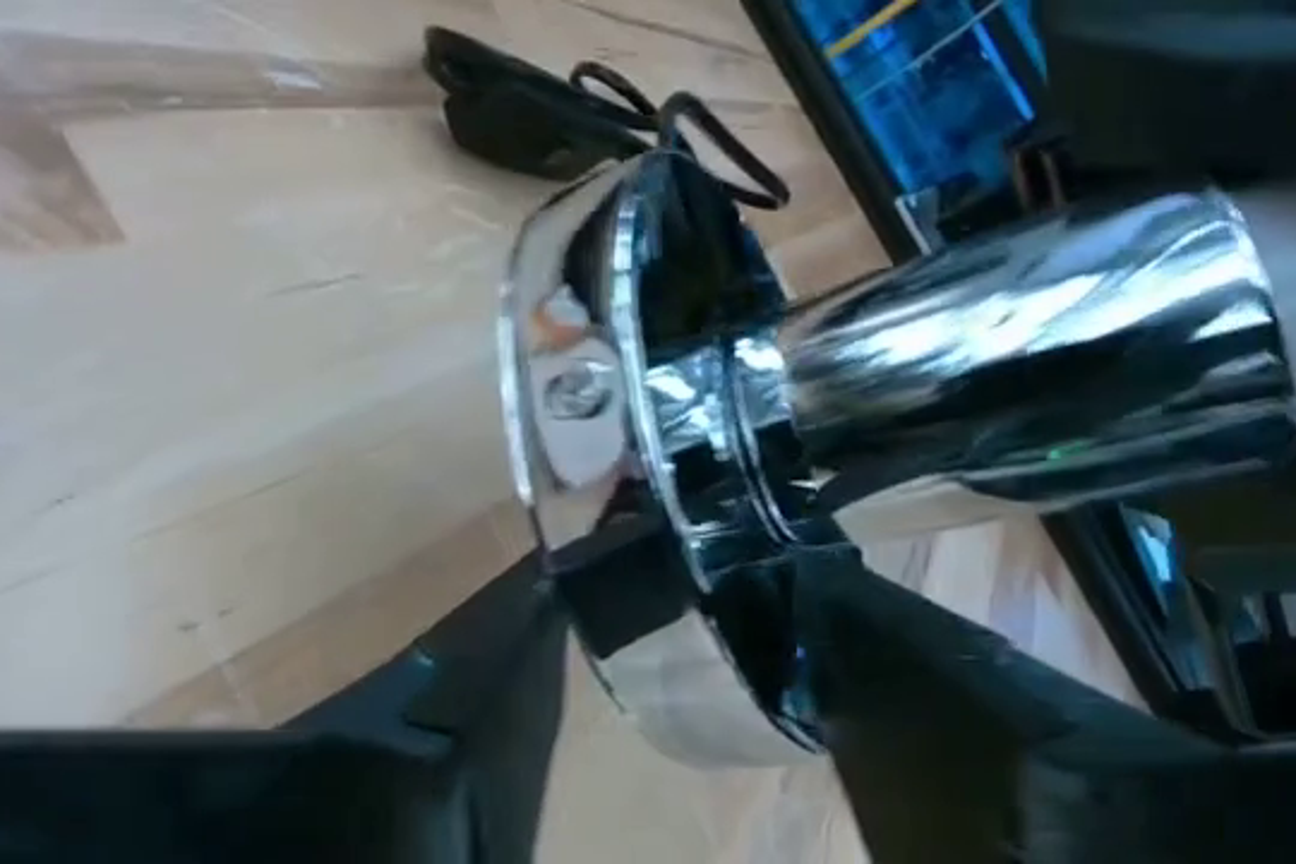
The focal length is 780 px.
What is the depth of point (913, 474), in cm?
8.3
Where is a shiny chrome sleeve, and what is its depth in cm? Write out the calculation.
Location: (1047, 370)
Edge pixels: (1007, 231), (1061, 504)
Apparent span = √((1061 - 1007)² + (504 - 231)²) = 278 px
Real span ≈ 3.0 cm
Distance from the camera = focal length · real span / apparent span = 780 · 3.0 / 278 = 8.4 cm
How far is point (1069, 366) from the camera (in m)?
0.08
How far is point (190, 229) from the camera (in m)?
0.15
